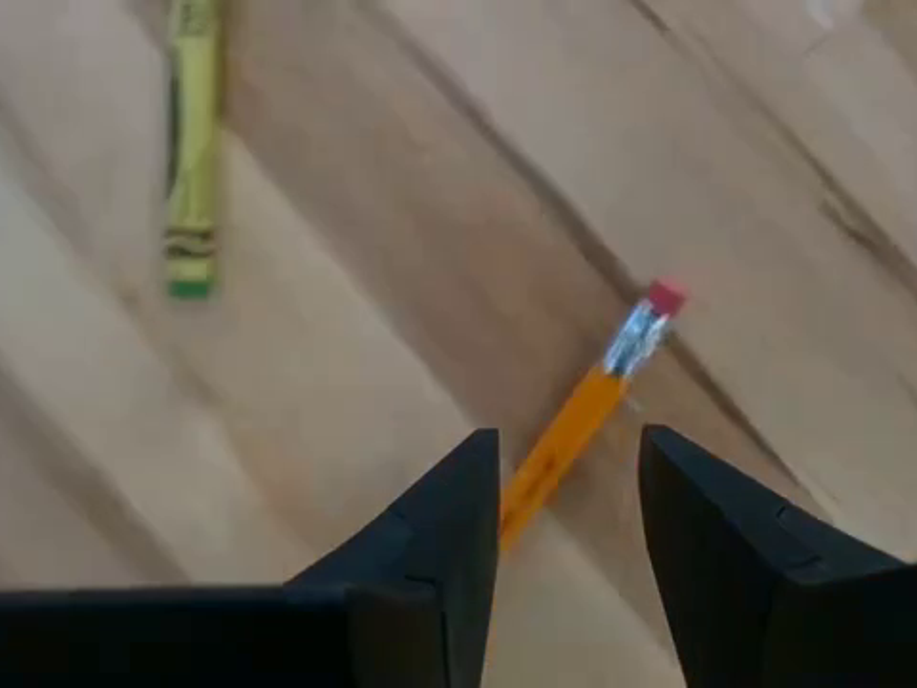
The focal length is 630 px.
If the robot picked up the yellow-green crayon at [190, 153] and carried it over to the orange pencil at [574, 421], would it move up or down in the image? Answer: down
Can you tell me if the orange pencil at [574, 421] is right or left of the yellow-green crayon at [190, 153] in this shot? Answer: right
